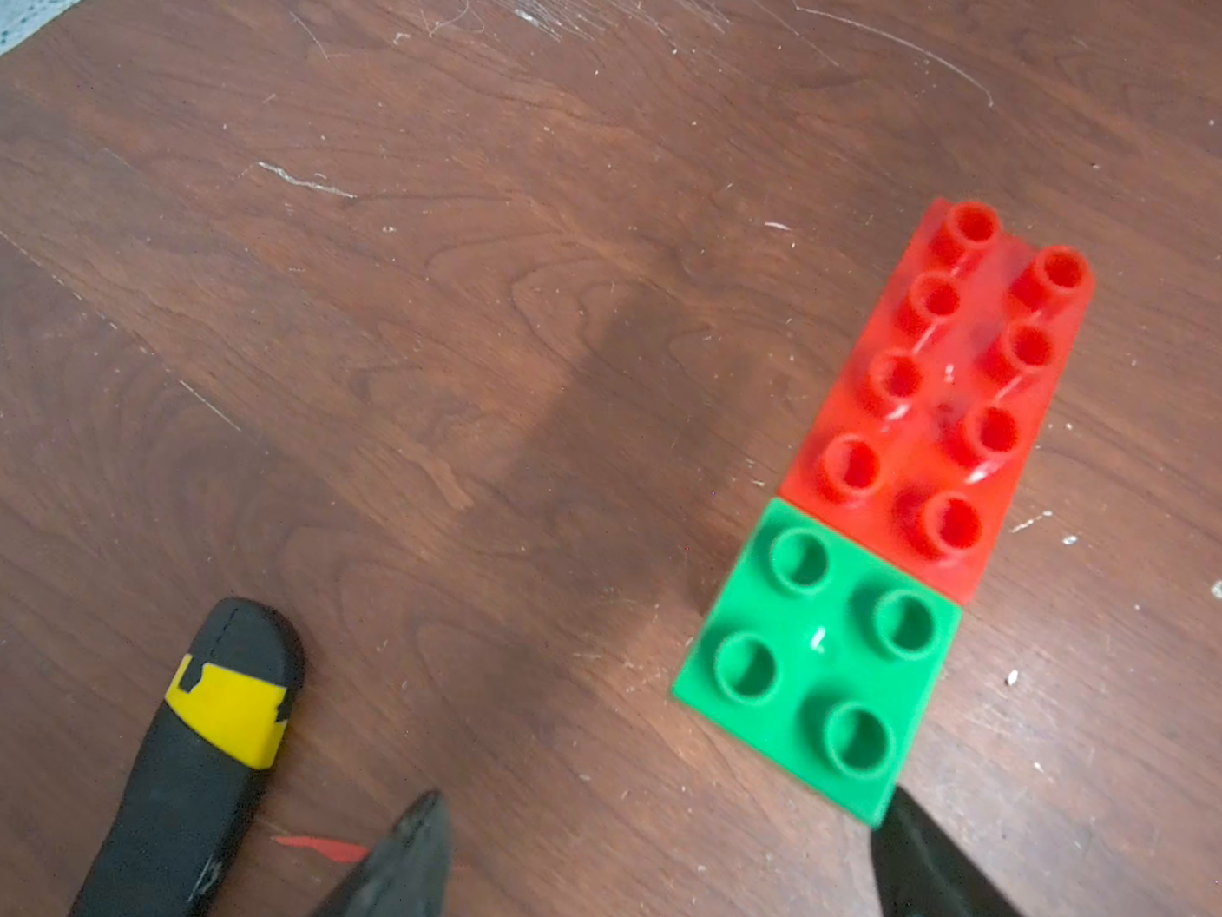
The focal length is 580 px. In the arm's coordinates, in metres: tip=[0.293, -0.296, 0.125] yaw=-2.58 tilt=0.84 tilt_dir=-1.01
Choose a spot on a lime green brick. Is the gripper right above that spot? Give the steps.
Lime green brick: at (814, 663)
Going straight down, the gripper lands at: (668, 760)
Error right in the image ≈ 0.020 m
Error up in the image ≈ 0.018 m
Image right, in the arm's axes = (cos(yaw), sin(yaw)) = (cos(-2.58), sin(-2.58)) = (-0.846, -0.533)
Image up, in the arm's axes = (-sin(yaw), cos(yaw)) = (0.533, -0.846)
Move = error right × image right + error up × image up = 0.020 × (-0.846, -0.533) + 0.018 × (0.533, -0.846) = (-0.007, -0.026) m
New position = tip + move = (0.293, -0.296) + (-0.007, -0.026) = (0.286, -0.322) m
Length of the move = √((-0.007)² + (-0.026)²) = 0.027 m
Lined up (within 0.02 m)? 0.027 ≥ 0.02, so no
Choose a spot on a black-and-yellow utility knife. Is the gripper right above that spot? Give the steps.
Black-and-yellow utility knife: at (224, 710)
Going straight down, the gripper lands at: (668, 760)
Error right in the image ≈ -0.143 m
Error up in the image ≈ 0.015 m
Image right, in the arm's axes = (cos(yaw), sin(yaw)) = (cos(-2.58), sin(-2.58)) = (-0.846, -0.533)
Image up, in the arm's axes = (-sin(yaw), cos(yaw)) = (0.533, -0.846)
Move = error right × image right + error up × image up = -0.143 × (-0.846, -0.533) + 0.015 × (0.533, -0.846) = (0.129, 0.064) m
New position = tip + move = (0.293, -0.296) + (0.129, 0.064) = (0.422, -0.232) m
Length of the move = √(0.129² + 0.064²) = 0.144 m
Lined up (within 0.02 m)? 0.144 ≥ 0.02, so no
